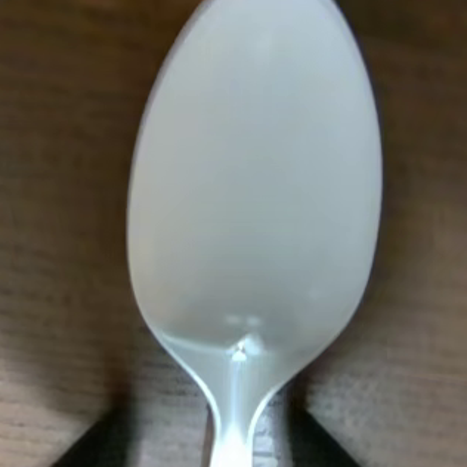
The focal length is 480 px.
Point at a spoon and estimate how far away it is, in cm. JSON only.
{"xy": [254, 189], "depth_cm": 6.8}
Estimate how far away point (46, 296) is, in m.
0.083
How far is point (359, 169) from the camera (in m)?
0.068
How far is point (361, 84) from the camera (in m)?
0.063
